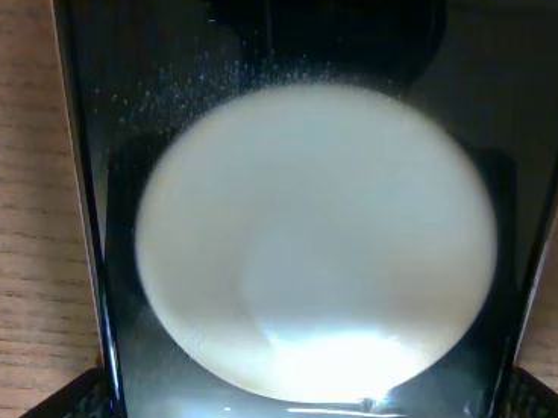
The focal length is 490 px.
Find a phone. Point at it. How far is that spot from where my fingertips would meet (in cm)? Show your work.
Where the fingertips would meet: at (302, 398), depth ~ 9.5 cm
Phone: at (463, 32), depth ~ 6.3 cm
Forward = object depth - fingertip depth = 6.3 - 9.5 = -3.2 cm
Right of the fingertips ~ 2.1 cm
Down from the fingertips ~ -5.8 cm
Total distance = sqrt(forward**2 + right**2 + down**2) = sqrt((-3.2)**2 + 2.1**2 + (-5.8)**2) = 6.9 cm
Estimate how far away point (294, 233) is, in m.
0.07
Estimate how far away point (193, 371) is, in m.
0.08
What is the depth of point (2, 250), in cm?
8.4
